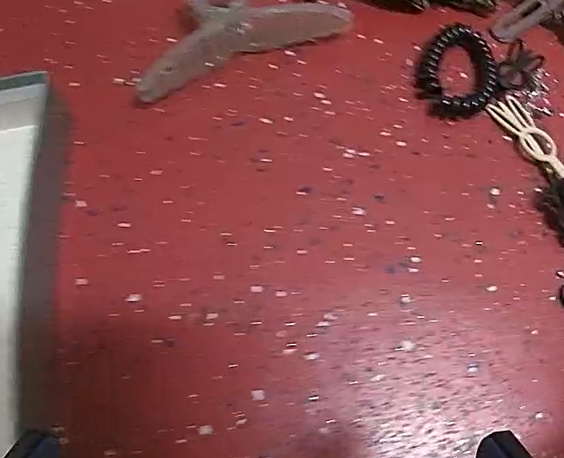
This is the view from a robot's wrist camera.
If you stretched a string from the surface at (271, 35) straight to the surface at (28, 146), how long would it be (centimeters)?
About 12.9 centimeters.
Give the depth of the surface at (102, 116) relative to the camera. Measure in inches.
About 9.0 inches.
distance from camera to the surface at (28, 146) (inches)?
About 8.5 inches.
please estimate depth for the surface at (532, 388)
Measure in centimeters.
About 18.2 centimeters.
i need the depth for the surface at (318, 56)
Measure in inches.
About 9.6 inches.
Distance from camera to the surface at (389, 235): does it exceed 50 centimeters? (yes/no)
No.
